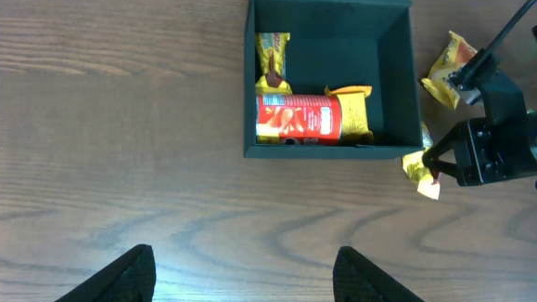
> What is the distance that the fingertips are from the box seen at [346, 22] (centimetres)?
39.2
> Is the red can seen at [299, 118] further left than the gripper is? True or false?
false
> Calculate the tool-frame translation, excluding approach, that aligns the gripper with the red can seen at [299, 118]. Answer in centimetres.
right by 6.4, down by 4.2
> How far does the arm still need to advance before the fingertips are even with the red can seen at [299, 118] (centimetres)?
25.6
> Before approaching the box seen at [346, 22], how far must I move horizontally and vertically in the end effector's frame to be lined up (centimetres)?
right by 13.7, up by 5.4
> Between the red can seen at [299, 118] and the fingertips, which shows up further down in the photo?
the fingertips
